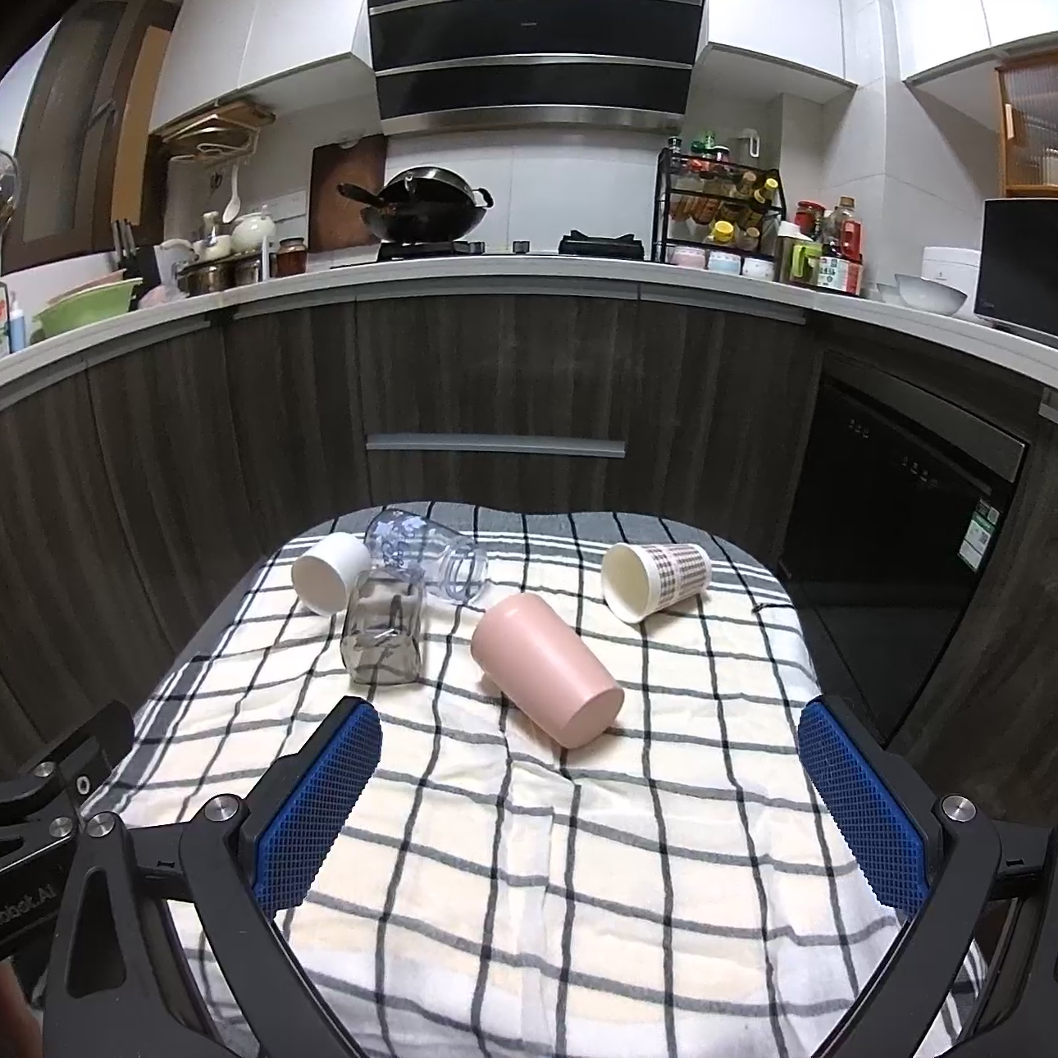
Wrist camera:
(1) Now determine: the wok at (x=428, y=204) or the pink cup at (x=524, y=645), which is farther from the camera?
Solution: wok
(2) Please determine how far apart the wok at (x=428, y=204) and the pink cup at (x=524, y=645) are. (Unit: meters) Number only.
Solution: 1.111
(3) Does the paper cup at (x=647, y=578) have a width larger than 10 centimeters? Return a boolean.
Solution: false
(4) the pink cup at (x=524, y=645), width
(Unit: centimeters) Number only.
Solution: 6.6
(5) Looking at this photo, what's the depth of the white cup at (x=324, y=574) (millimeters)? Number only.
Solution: 422
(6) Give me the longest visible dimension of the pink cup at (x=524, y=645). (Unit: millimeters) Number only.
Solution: 120
